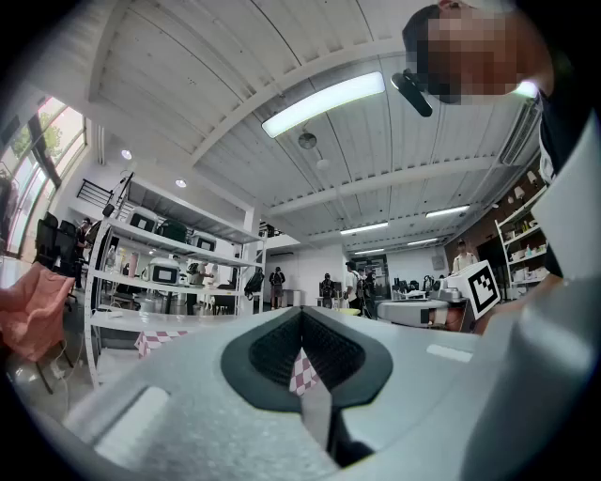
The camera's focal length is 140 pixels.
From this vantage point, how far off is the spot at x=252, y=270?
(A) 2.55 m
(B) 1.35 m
A
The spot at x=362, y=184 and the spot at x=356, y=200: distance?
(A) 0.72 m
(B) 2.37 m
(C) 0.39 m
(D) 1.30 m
A
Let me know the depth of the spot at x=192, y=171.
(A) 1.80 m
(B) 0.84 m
A
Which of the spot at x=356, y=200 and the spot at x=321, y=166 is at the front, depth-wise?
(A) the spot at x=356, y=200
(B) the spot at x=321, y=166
B
